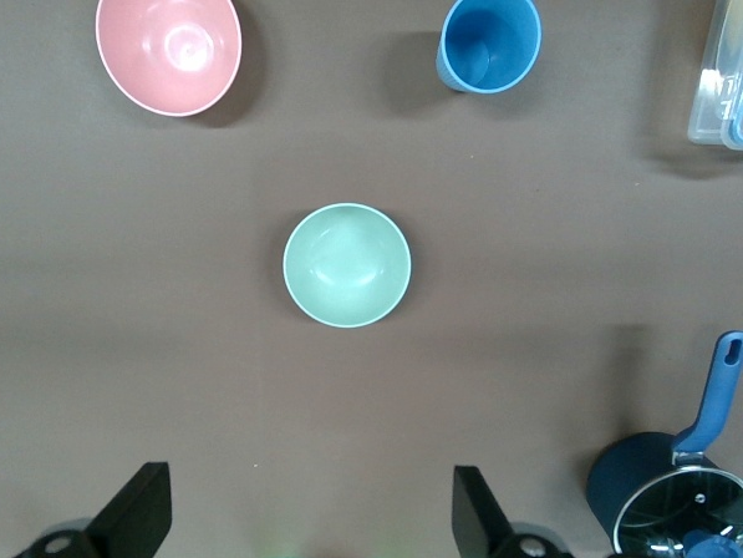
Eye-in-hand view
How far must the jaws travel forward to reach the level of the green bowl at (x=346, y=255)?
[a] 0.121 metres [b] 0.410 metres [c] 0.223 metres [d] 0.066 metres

b

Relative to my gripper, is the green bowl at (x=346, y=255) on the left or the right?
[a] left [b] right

b

